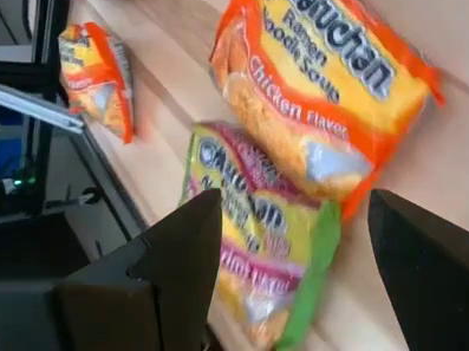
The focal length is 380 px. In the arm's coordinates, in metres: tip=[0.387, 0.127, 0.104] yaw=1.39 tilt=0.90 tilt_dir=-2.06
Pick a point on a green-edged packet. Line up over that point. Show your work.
Green-edged packet: at (252, 235)
Where the gripper would land: (457, 166)
Error right in the image ≈ -0.093 m
Error up in the image ≈ -0.048 m
Image right, in the arm's axes = (cos(yaw), sin(yaw)) = (cos(1.39), sin(1.39)) = (0.180, 0.984)
Image up, in the arm's axes = (-sin(yaw), cos(yaw)) = (-0.984, 0.180)
Move = error right × image right + error up × image up = -0.093 × (0.180, 0.984) + (-0.048) × (-0.984, 0.180) = (0.030, -0.100) m
New position = tip + move = (0.387, 0.127) + (0.030, -0.100) = (0.417, 0.027) m
Distance to move = √(0.030² + (-0.100)²) = 0.104 m
Lined up already (within 0.02 m)? 0.104 ≥ 0.02, so no
